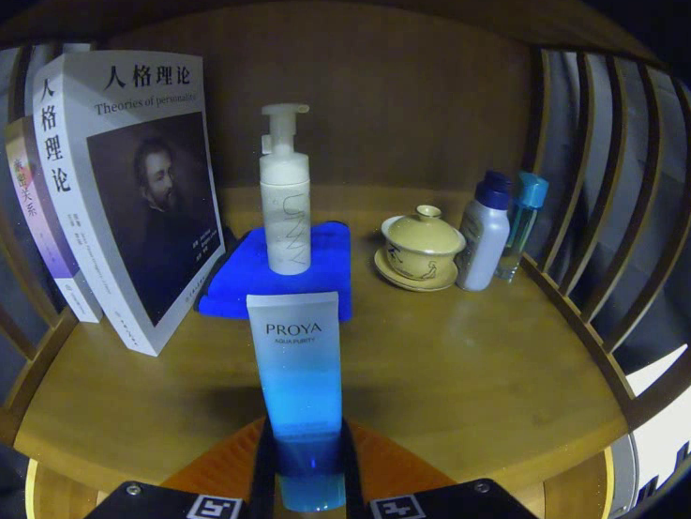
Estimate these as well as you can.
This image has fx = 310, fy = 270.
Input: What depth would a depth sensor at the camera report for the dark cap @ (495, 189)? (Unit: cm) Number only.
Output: 25.4
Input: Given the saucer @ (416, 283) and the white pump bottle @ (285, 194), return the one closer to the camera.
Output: white pump bottle
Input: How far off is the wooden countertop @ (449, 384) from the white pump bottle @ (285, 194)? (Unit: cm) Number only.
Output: 21.4
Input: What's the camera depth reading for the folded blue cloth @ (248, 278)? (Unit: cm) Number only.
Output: 26.8
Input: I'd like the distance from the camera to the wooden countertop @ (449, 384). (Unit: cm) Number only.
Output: 20.6
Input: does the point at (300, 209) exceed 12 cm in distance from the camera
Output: Yes
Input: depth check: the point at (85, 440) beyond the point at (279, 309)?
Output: Yes
